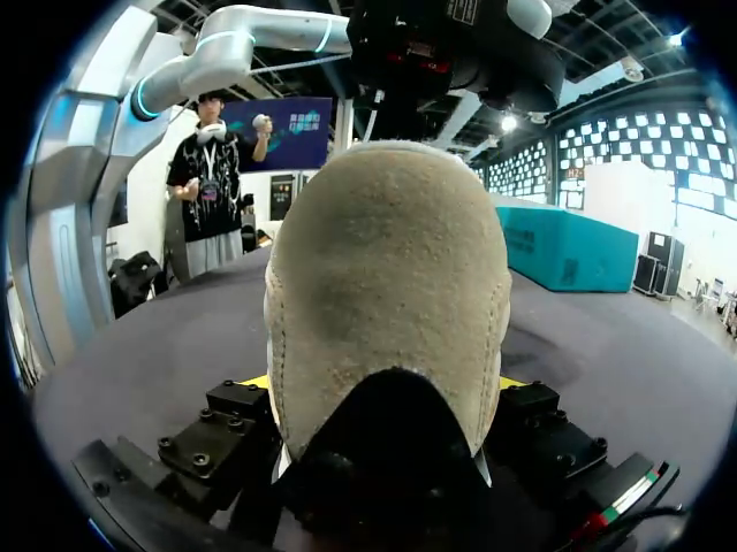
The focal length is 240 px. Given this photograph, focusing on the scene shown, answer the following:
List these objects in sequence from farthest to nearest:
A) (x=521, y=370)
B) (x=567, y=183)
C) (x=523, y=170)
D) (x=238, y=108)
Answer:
1. (x=523, y=170)
2. (x=567, y=183)
3. (x=238, y=108)
4. (x=521, y=370)

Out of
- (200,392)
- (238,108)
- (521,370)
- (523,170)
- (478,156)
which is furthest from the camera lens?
(478,156)

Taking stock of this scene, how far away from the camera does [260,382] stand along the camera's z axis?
0.289ft

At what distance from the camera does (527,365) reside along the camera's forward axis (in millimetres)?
165

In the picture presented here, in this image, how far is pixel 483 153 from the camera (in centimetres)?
578.9

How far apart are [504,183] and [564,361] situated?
6937 millimetres

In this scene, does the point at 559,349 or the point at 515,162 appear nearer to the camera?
the point at 559,349

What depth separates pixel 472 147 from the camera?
5.727 m

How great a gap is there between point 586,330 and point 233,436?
0.327m

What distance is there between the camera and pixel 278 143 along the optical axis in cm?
153.4

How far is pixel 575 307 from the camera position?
27.6 cm

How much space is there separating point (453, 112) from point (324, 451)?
19.064ft

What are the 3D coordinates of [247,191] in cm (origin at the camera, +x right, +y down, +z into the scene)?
(-250.1, -166.8, 368.0)

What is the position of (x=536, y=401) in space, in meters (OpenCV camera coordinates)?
(0.050, 0.039, 0.061)

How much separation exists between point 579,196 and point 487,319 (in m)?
6.366

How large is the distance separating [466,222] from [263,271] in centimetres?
41.1

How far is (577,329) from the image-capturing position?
21.4 centimetres

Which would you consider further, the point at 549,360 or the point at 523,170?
the point at 523,170

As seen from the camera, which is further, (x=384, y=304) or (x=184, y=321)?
(x=184, y=321)

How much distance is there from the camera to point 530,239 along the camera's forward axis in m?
0.412

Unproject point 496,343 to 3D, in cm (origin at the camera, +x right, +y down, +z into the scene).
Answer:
(3.3, 1.8, 6.4)

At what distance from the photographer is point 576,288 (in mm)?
343

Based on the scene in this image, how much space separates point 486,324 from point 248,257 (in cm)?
57.9
